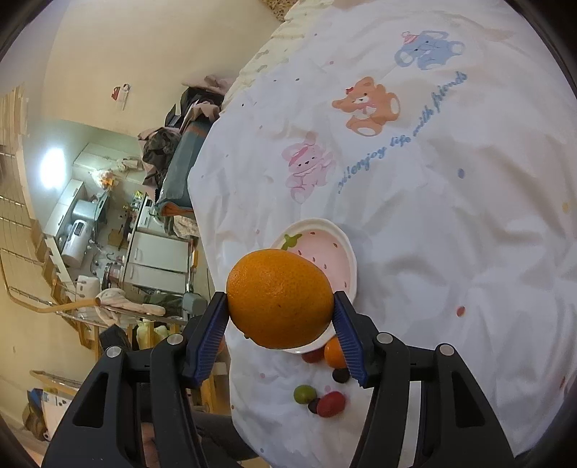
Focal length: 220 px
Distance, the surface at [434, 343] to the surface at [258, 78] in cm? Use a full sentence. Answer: A string stretched from the surface at [434, 343] to the surface at [258, 78] would measure 90.9 cm.
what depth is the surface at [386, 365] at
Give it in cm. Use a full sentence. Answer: The surface at [386, 365] appears at a camera distance of 6.0 cm.
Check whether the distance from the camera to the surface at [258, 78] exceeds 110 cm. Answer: no
